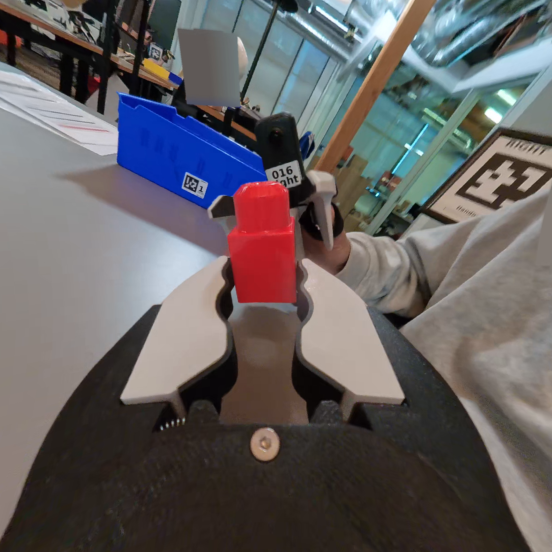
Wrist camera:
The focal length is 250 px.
Input: The point at (523, 61) and the point at (266, 403): distance (metres)?
Output: approx 4.10 m
Input: From where the camera stands, is the point at (457, 148) or the point at (523, 61) closer?
Output: The point at (523, 61) is nearer the lens.
Input: i need the depth for the point at (375, 52)
Measure in metres.
Output: That's 3.88 m.
Input: Please tell me the depth of the point at (78, 87) as seen from the camera. Measure in metres.
Output: I'd estimate 2.44 m.
Input: which is nearer, the point at (347, 191) or the point at (266, 403)
Output: The point at (266, 403) is the nearer one.
Input: please estimate depth for the point at (542, 395)
Measure in metres.
Output: Around 0.19 m.
